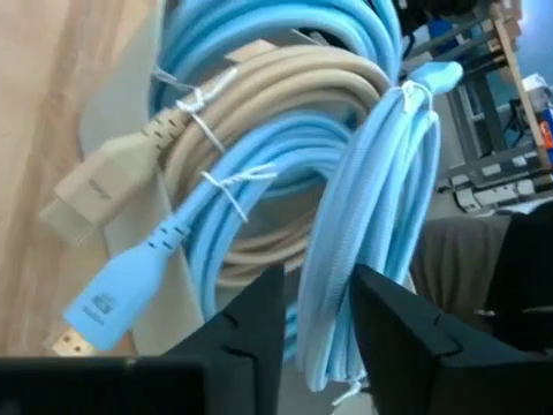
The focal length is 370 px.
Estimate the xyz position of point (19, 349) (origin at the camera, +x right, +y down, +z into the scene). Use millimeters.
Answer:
(-92, 51, 133)

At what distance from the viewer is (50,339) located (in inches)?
5.54

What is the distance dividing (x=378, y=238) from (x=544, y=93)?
153.48 inches

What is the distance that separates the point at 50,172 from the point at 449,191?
13.618ft

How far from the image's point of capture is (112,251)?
166mm

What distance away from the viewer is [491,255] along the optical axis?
2.250ft

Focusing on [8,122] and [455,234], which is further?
[455,234]

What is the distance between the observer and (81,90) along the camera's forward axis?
0.18 meters

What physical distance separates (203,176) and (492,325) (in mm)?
719

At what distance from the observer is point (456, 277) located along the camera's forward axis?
27.77 inches

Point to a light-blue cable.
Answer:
[371,219]

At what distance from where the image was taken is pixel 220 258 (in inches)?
5.36

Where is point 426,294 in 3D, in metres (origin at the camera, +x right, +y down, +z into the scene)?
(0.300, 0.174, 0.736)

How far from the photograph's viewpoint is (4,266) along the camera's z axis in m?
0.14

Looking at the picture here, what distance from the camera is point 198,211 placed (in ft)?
0.42

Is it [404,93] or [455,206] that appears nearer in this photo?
[404,93]

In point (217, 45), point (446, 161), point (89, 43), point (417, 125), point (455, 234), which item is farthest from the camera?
point (446, 161)

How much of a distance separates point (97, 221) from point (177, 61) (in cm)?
6.6
